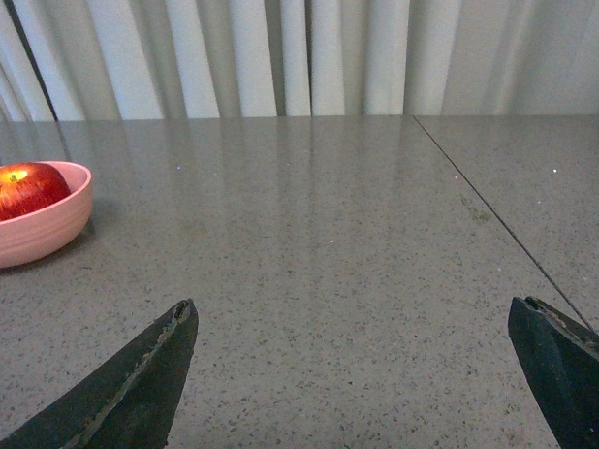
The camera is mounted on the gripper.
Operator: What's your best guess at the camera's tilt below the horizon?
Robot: around 31°
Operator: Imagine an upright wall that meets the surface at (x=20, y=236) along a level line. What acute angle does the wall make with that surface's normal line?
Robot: around 72°
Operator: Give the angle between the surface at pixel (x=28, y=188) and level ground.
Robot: around 40°
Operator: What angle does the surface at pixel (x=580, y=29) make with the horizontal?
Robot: around 88°
